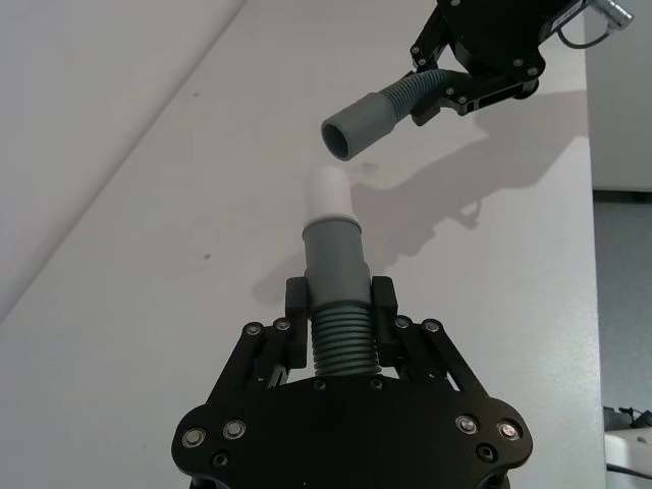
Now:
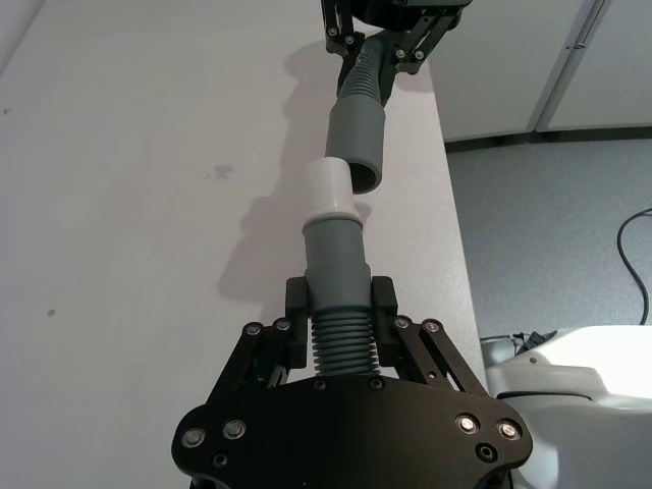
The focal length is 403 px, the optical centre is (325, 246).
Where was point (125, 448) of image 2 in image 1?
hidden
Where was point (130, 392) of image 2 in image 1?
hidden
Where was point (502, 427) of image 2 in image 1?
on the gripper
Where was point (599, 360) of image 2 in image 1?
out of view
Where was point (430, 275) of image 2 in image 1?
[568, 303]
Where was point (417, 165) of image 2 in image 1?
[570, 199]
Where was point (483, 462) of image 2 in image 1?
on the gripper
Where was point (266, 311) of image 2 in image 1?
hidden
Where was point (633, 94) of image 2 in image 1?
out of view
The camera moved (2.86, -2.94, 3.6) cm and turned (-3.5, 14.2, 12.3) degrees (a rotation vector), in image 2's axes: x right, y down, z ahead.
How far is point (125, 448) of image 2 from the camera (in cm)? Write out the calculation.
Same point in image 1: hidden, so can't triangulate
Depth ≈ 24.2 cm
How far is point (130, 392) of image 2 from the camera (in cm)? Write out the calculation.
Same point in image 1: hidden, so can't triangulate
Depth ≈ 26.3 cm
